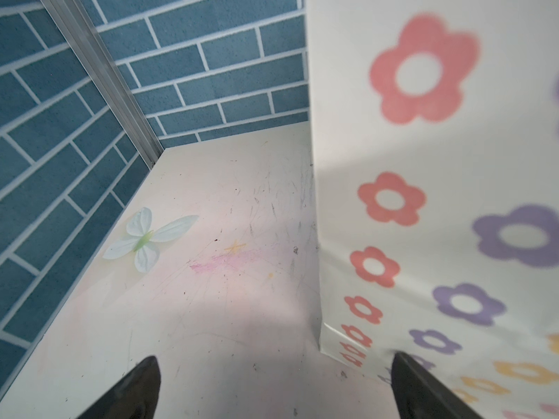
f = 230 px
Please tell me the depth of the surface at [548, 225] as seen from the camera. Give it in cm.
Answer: 4.6 centimetres, roughly.
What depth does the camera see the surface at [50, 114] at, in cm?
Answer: About 31.4 centimetres from the camera.
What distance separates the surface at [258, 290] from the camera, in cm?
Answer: Maybe 20.6 centimetres.
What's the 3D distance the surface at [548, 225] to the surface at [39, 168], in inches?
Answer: About 16.9 inches.
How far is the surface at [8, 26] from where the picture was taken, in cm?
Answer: Around 28.5 centimetres.
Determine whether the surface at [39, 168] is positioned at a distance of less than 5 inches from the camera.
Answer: no
